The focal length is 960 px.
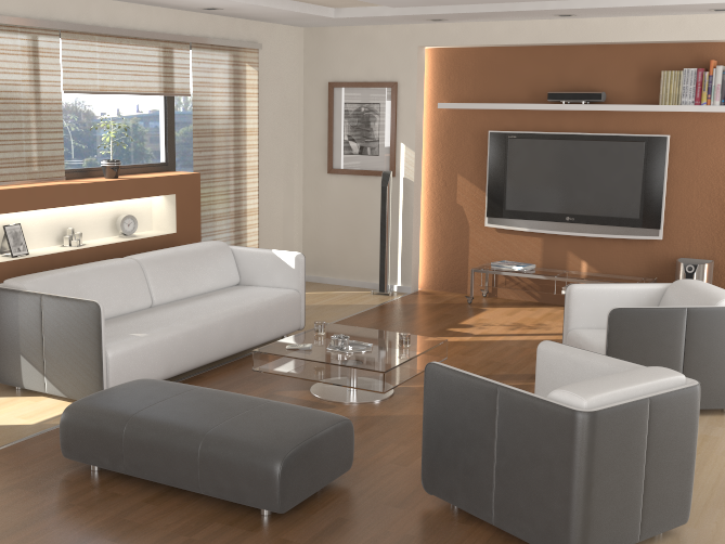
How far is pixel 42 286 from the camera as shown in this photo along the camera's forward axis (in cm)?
585

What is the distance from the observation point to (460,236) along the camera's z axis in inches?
363

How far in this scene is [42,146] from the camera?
6564 mm

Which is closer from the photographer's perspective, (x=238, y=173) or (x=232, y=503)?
(x=232, y=503)

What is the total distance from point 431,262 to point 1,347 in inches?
182

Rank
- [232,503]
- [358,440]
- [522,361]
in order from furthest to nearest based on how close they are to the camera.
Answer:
[522,361]
[358,440]
[232,503]

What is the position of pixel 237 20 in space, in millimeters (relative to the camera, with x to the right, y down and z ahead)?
(-1097, -2214, 8443)

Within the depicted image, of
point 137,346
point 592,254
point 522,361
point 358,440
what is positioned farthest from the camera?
point 592,254

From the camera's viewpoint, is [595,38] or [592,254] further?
[592,254]

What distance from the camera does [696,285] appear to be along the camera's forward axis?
5.98 m

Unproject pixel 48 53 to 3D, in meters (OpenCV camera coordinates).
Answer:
(-2.15, -1.49, 6.53)

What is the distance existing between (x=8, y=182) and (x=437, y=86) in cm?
429

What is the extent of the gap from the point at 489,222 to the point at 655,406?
5246 mm

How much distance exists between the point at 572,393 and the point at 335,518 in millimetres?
1200

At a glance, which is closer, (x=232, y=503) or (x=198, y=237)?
(x=232, y=503)

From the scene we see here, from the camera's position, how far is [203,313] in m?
6.41

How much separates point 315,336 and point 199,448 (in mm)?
2069

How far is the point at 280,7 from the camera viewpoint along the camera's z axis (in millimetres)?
7586

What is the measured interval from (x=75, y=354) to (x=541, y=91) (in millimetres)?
4975

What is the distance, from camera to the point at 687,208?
8.20 metres

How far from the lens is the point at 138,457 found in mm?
4363

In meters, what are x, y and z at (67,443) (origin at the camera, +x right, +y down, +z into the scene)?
(-1.42, 0.83, 4.57)

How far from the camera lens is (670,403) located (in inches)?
152
